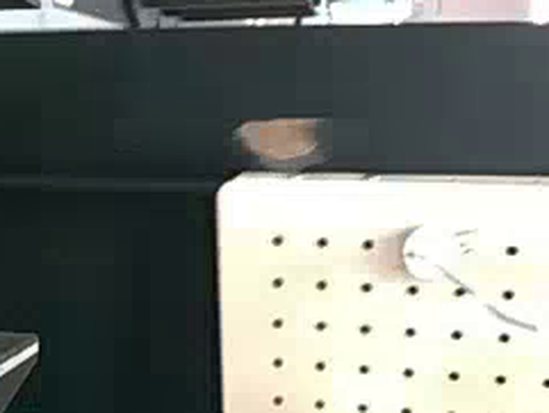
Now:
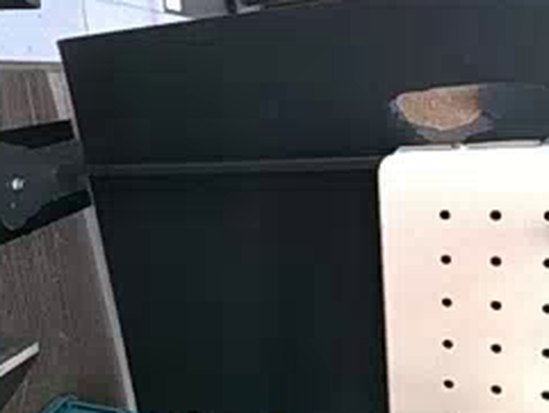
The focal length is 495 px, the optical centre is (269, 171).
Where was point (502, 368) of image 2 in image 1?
[325, 385]
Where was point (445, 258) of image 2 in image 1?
[277, 282]
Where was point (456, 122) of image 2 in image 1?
[295, 152]
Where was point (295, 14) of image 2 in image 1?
[147, 36]
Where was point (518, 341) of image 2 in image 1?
[339, 359]
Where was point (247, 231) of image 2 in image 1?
[94, 249]
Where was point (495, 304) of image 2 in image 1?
[320, 325]
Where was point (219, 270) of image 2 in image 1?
[65, 288]
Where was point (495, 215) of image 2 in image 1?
[322, 243]
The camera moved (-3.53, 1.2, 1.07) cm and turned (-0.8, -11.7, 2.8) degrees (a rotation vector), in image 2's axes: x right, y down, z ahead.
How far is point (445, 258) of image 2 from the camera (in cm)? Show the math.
In image 1: (277, 282)
Lens distortion: small
With the camera's turn undone = (277, 282) rotated by (0.8, 11.7, -2.8) degrees = (385, 274)
Disparity in x = 385 - 445 = -60 px
Pixels from centre = 385 - 269 = 116 px
Depth = (focal length * move right - pixels from centre * move ahead) / disparity = (495 * (-3.53) - 116 * 1.07) / (-60) = (-1747.35 - 124.12) / (-60) = -1871.47 / (-60) = 31.2 cm
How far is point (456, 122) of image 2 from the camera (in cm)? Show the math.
In image 1: (295, 152)
Lens distortion: small
With the camera's turn undone = (295, 152) rotated by (0.8, 11.7, -2.8) degrees = (398, 141)
Disparity in x = 398 - 456 = -58 px
Pixels from centre = 398 - 269 = 129 px
Depth = (focal length * move right - pixels from centre * move ahead) / disparity = (495 * (-3.53) - 129 * 1.07) / (-58) = (-1747.35 - 138.03) / (-58) = -1885.38 / (-58) = 32.5 cm
